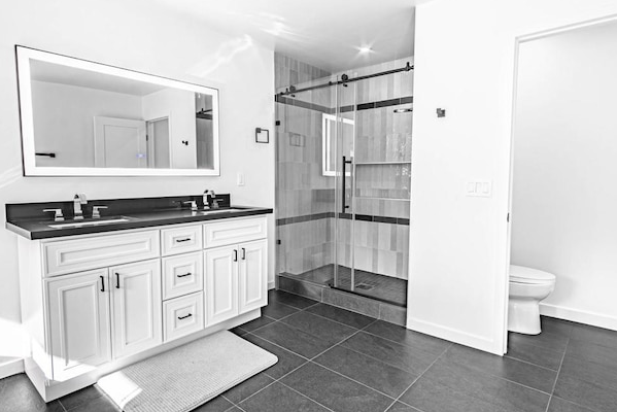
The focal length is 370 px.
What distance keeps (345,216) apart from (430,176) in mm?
1089

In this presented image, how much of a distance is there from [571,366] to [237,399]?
1986 millimetres

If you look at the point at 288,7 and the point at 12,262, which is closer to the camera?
the point at 12,262

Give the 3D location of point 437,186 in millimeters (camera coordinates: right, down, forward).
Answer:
(911, -135, 2642)

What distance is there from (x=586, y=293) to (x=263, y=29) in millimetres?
3320

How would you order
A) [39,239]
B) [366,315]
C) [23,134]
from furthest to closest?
[366,315]
[23,134]
[39,239]

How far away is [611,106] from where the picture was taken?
9.12ft

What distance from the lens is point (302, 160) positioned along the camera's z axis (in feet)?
12.3

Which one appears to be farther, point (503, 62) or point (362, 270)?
point (362, 270)

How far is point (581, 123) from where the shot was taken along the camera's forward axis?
2892 mm

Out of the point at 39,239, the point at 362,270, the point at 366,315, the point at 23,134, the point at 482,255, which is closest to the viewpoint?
the point at 39,239

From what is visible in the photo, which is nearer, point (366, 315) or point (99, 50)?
point (99, 50)

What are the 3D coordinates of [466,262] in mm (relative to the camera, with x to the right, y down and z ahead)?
(1069, 381, 2541)

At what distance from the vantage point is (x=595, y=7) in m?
2.04

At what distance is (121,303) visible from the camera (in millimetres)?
2055

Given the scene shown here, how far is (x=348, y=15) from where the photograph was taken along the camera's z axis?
281 centimetres

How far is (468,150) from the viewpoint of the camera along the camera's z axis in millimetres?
2488

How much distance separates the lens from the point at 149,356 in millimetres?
2292

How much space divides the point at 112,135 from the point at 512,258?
10.9 ft

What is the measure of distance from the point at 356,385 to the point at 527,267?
2.00 meters

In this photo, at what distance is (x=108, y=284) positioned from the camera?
1.99 meters

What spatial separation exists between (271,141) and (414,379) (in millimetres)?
2400

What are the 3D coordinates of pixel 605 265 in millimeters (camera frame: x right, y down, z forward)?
(2262, 451, 2877)
